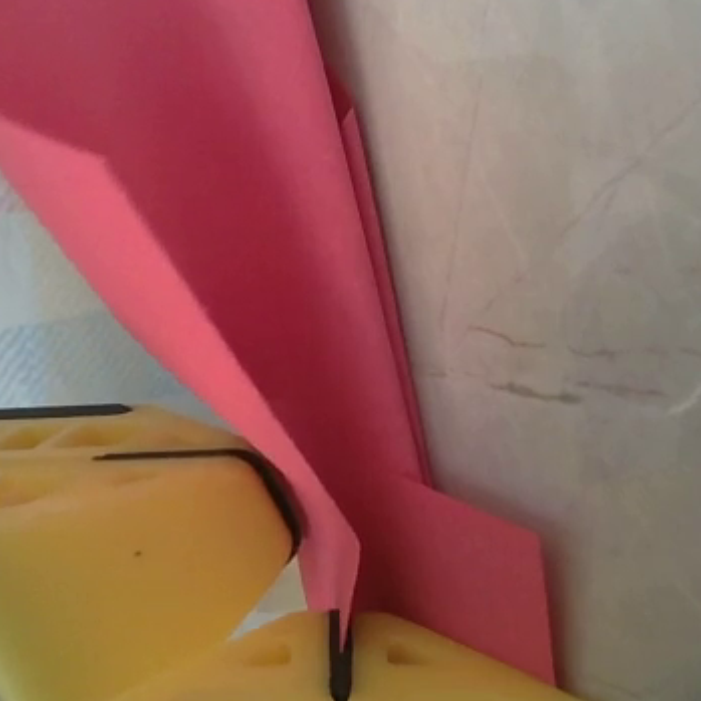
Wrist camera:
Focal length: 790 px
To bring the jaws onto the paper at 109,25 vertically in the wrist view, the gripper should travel 7 centimetres up.
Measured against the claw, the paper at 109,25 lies left.
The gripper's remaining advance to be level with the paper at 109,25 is 2 centimetres.
